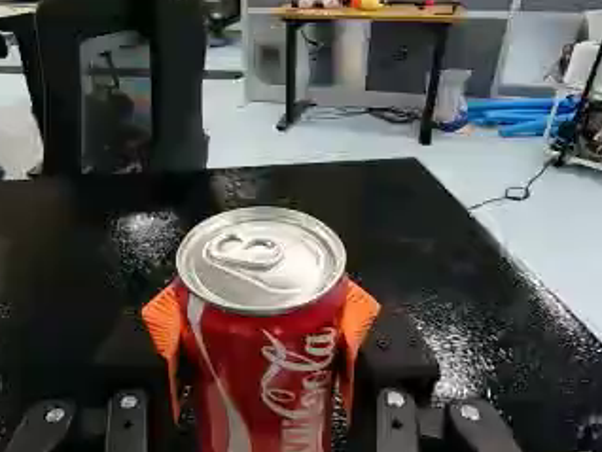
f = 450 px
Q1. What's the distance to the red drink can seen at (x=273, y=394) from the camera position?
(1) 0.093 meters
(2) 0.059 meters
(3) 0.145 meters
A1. 3

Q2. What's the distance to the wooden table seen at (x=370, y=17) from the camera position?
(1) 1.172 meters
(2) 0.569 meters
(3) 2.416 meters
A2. 3

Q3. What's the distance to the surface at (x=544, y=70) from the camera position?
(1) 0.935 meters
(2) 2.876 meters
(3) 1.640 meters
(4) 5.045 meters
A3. 2

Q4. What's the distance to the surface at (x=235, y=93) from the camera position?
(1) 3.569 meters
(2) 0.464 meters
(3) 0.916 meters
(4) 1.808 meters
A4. 1

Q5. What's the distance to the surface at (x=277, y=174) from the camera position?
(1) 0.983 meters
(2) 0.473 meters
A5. 2

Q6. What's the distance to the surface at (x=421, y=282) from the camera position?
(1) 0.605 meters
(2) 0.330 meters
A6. 2

